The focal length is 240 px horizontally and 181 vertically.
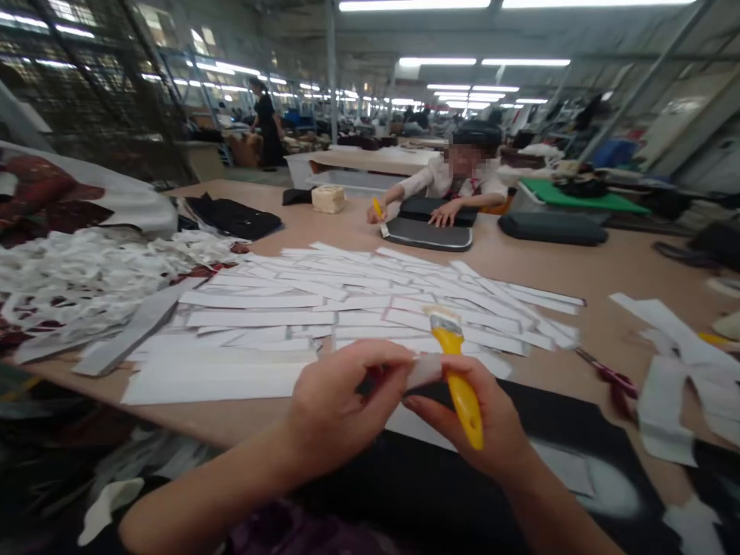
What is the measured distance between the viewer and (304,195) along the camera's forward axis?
3.815 ft

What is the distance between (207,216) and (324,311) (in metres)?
0.619

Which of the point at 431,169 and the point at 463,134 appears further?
the point at 431,169

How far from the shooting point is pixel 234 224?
81.3 cm

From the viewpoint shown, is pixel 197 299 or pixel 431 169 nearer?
pixel 197 299

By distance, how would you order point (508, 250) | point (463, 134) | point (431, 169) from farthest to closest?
point (431, 169)
point (463, 134)
point (508, 250)

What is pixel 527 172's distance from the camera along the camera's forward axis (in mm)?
2039

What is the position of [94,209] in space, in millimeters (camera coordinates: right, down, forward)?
(-575, -187, 505)

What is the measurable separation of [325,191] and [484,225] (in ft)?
2.214

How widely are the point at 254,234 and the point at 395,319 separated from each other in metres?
0.628

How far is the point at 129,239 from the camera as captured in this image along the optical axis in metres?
0.527

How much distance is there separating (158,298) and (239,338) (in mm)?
208

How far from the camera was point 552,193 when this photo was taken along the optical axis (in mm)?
1584

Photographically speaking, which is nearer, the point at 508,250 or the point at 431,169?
the point at 508,250

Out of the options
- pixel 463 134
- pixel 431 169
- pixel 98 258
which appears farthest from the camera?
pixel 431 169

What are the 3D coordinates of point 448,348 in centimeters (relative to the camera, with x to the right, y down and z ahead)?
(7.1, 8.7, 22.1)

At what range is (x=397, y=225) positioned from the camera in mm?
942

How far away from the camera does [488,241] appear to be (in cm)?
86.4

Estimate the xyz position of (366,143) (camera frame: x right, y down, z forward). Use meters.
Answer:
(-0.038, -1.950, 2.681)

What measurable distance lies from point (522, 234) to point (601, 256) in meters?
0.243

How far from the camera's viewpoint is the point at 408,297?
0.544m

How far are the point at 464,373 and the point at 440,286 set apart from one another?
43.0 centimetres

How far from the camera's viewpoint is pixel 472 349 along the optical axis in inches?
17.78
